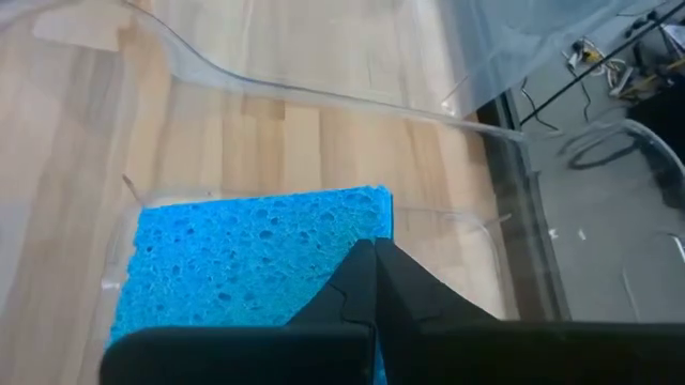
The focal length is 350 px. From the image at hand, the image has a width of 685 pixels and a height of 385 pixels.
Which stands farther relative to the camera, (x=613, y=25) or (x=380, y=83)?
(x=613, y=25)

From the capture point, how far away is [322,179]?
213 mm

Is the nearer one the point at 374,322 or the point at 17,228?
the point at 374,322

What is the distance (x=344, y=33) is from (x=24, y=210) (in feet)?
0.727

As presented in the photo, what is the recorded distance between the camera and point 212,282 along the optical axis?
12.0cm

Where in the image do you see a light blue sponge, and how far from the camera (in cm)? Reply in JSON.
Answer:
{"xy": [237, 257], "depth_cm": 12.2}

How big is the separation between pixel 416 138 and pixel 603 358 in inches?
8.73

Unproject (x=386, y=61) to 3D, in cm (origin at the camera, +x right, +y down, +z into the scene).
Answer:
(3.6, -10.3, 26.5)

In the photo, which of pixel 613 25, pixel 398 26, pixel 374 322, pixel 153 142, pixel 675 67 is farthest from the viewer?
pixel 613 25

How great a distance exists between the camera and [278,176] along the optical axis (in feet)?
0.668

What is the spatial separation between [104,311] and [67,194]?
2.34 inches

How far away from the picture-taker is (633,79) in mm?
1960

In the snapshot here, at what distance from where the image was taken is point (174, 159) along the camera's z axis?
0.188m

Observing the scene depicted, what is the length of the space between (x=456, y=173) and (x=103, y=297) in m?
0.221

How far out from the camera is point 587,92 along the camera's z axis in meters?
1.847

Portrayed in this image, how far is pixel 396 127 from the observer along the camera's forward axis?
24.5 centimetres

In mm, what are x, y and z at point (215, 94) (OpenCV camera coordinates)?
(-75, -61, 209)

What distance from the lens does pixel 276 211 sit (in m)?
0.128
